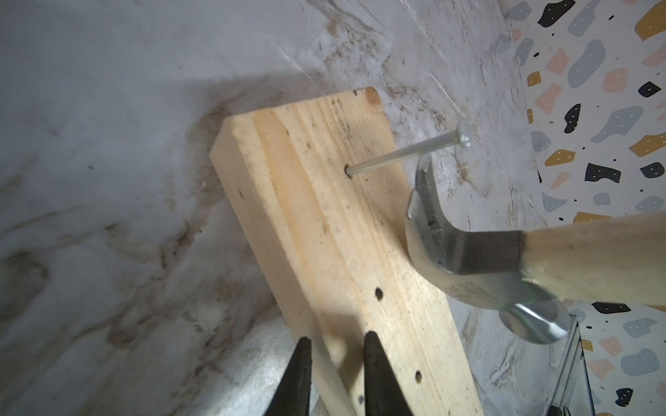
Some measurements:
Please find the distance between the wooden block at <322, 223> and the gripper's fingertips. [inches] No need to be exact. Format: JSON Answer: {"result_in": 2}
